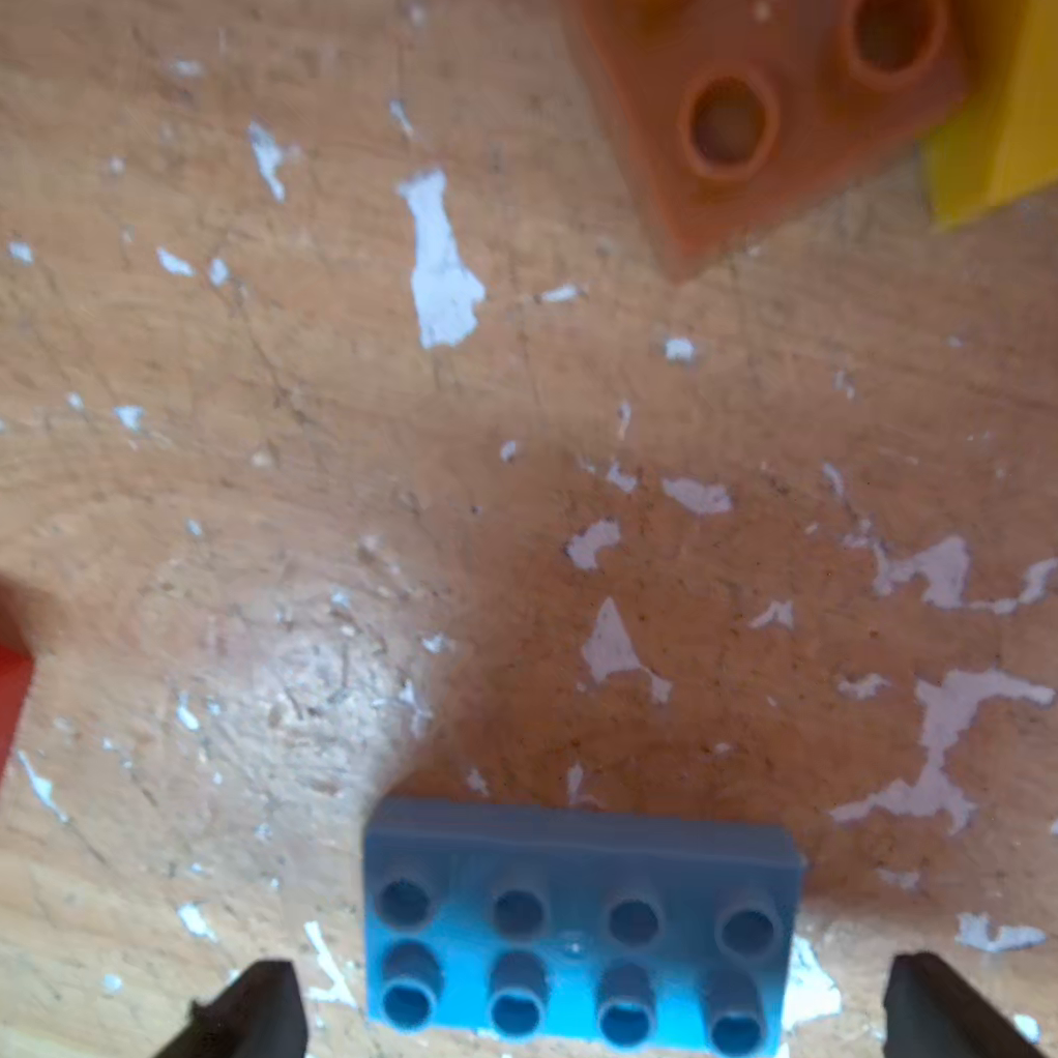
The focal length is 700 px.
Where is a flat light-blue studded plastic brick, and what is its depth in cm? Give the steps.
Pixel: (571, 928)
Endpoints: (365, 912), (797, 948)
Size in pixels = √((797 - 365)² + (948 - 912)²) = 433 px
Actual size ≈ 6.1 cm
Distance from the camera = focal length · actual size / size in pixels = 700 · 6.1 / 433 = 9.9 cm
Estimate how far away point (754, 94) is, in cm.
6.6
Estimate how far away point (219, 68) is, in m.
0.088
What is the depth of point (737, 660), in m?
0.102
